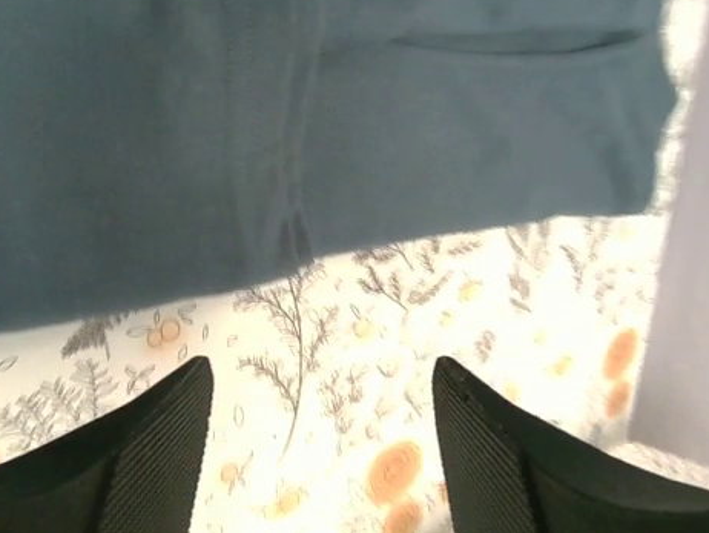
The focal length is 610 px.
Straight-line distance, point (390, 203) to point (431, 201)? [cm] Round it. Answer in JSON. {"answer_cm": 2}
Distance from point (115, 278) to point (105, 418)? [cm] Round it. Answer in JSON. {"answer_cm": 11}
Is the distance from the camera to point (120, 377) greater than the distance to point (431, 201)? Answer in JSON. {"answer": false}
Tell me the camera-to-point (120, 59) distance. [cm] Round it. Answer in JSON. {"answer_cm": 18}
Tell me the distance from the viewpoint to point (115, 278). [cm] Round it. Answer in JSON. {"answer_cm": 20}
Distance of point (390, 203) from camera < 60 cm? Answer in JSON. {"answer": true}
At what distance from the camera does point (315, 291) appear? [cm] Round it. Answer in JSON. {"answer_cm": 26}
